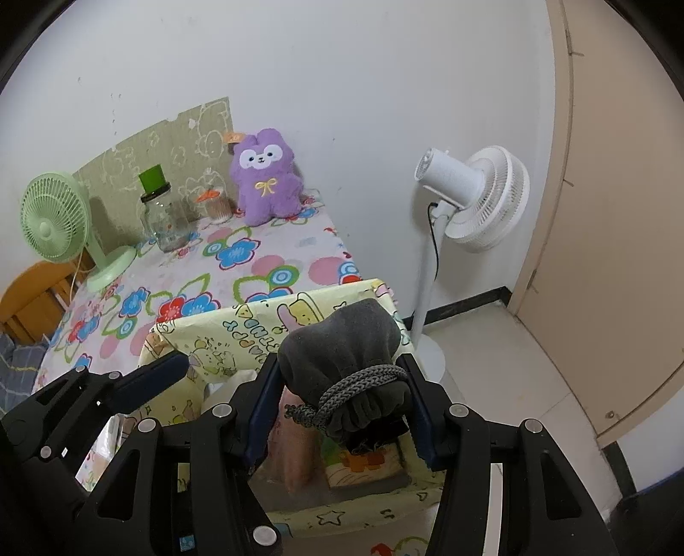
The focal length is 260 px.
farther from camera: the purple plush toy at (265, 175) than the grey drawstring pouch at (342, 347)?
yes
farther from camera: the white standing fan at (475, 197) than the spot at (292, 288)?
yes
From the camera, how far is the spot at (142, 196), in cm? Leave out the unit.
41
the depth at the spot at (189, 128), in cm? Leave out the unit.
45
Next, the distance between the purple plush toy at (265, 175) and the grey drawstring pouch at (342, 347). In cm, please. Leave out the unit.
47
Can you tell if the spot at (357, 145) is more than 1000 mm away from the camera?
no
